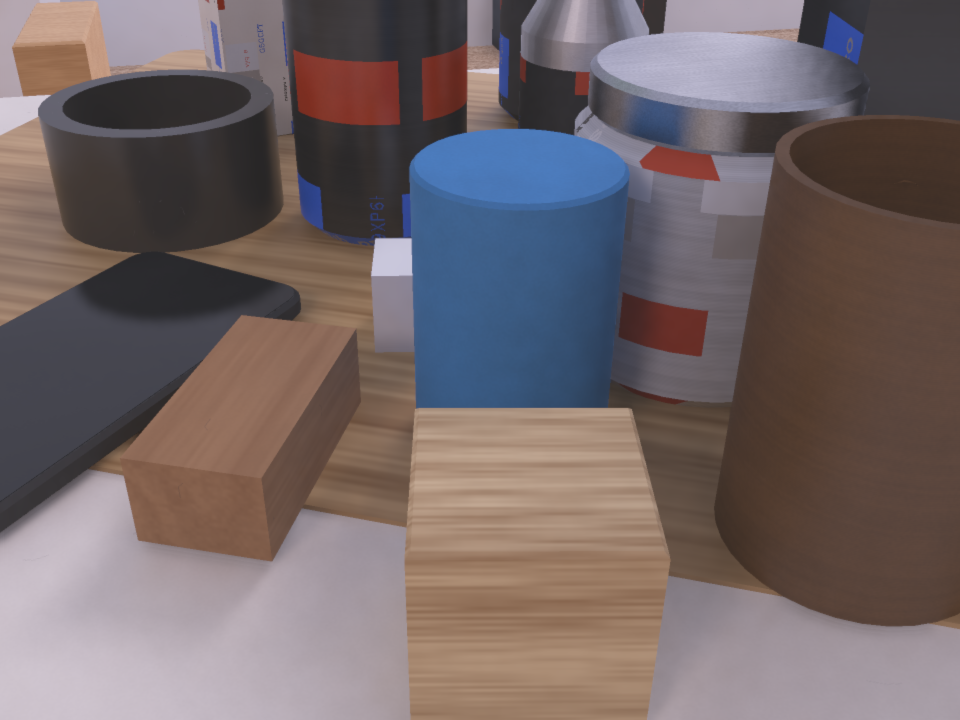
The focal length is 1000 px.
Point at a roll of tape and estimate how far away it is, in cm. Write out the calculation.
Position in the image: (165, 166)
Endpoints: (51, 172), (278, 149)
Size in the image = sqrt((278 - 51)^2 + (172 - 149)^2) = 228 px
True size ≈ 9.1 cm
Depth = focal length * true size / size in the image = 1000 * 9.1 / 228 = 39.9 cm
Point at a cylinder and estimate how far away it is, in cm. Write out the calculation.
Position in the image: (516, 269)
Endpoints: (412, 269), (620, 268)
Size in the image = sqrt((620 - 412)^2 + (269 - 268)^2) = 208 px
True size ≈ 5.4 cm
Depth = focal length * true size / size in the image = 1000 * 5.4 / 208 = 26.0 cm
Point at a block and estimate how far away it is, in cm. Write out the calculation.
Position in the image: (244, 438)
Endpoints: (174, 394), (319, 474)
Size in the image = sqrt((319 - 174)^2 + (474 - 394)^2) = 166 px
True size ≈ 4.4 cm
Depth = focal length * true size / size in the image = 1000 * 4.4 / 166 = 26.5 cm
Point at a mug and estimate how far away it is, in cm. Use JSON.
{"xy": [853, 376], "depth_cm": 20.6}
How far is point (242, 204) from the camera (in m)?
0.41
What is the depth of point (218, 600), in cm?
24.1
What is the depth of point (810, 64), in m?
0.29
